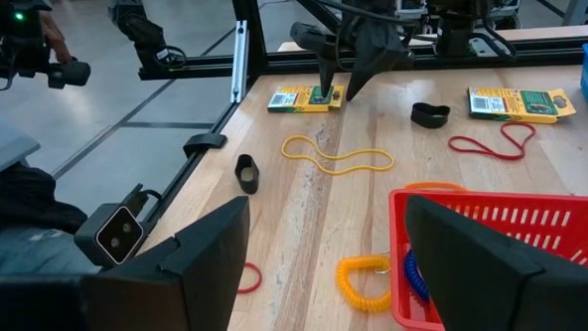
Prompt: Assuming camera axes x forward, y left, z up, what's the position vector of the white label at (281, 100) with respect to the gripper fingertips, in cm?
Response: (41.8, 3.3, 10.5)

